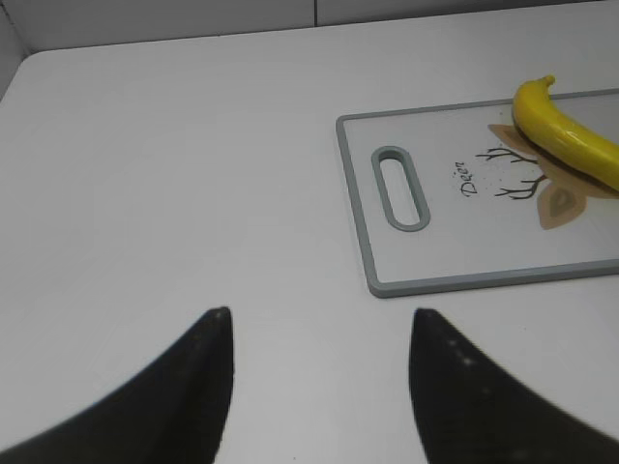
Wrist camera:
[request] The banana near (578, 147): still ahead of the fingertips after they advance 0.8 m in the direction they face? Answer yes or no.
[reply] no
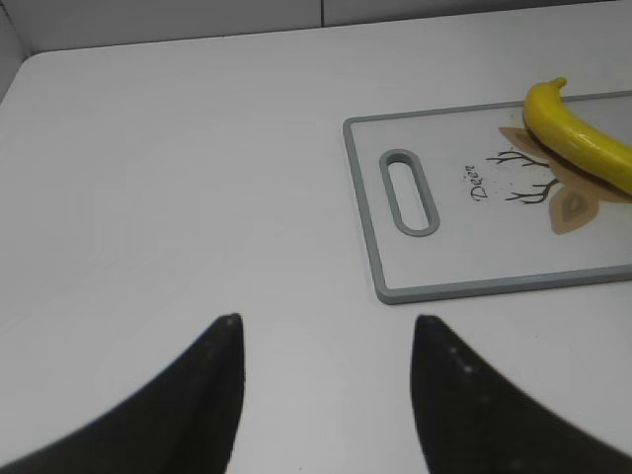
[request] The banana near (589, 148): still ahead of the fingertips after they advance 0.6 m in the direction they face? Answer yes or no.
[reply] no
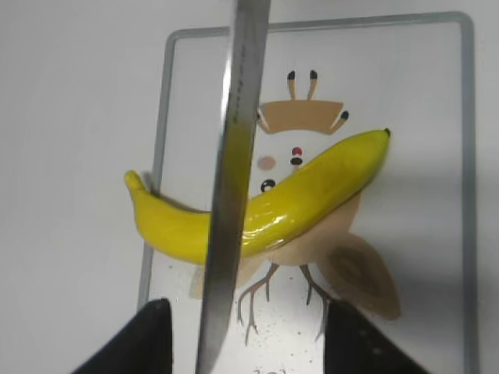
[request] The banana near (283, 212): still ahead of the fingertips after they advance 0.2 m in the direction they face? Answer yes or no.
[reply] no
